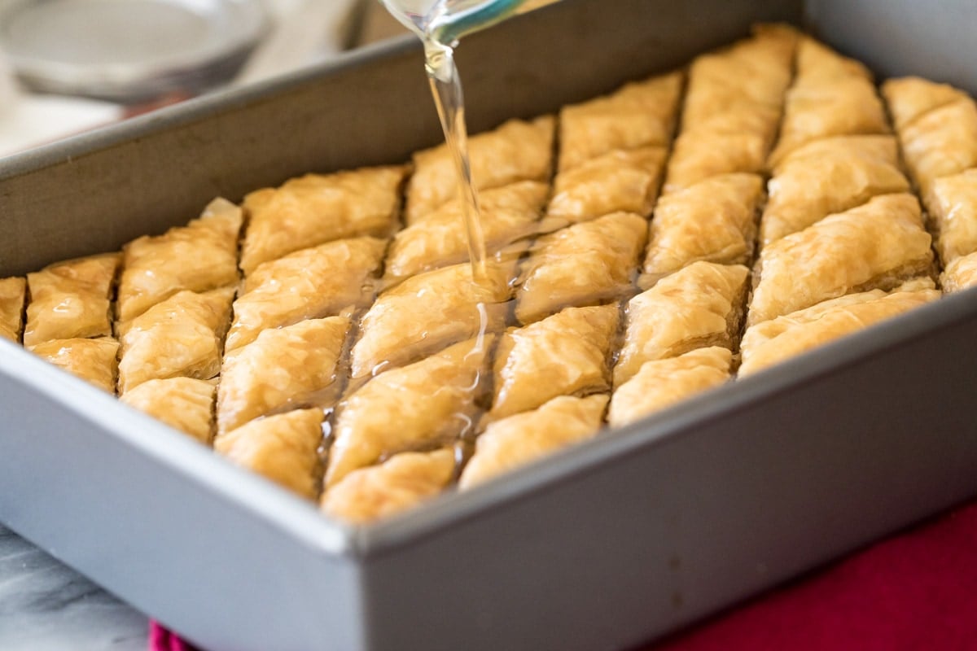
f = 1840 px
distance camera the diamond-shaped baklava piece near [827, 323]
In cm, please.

~48 centimetres

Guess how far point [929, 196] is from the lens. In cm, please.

~55 centimetres

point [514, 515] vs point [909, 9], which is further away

point [909, 9]

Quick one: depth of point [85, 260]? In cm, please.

~53 centimetres

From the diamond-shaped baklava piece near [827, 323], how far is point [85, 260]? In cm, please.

~21 centimetres

